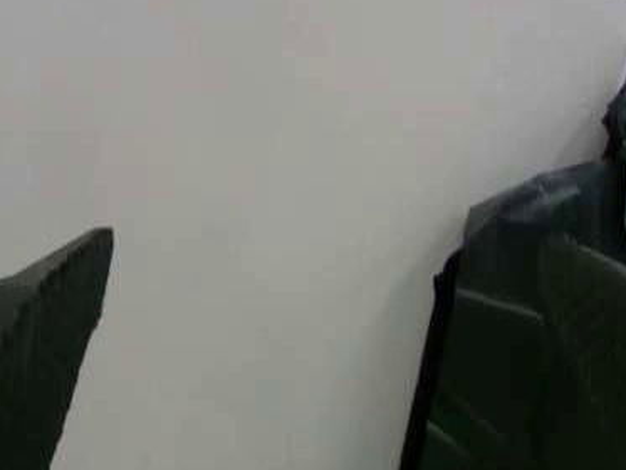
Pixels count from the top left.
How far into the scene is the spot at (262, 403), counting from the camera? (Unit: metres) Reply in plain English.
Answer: The spot at (262, 403) appears at a camera distance of 0.497 metres.
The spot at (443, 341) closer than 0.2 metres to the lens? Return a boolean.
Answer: False
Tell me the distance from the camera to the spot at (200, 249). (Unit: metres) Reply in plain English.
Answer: The z-distance from the camera to the spot at (200, 249) is 0.468 metres.
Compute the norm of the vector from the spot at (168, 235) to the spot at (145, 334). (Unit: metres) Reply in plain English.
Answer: The real-world distance between the spot at (168, 235) and the spot at (145, 334) is approximately 0.071 metres.
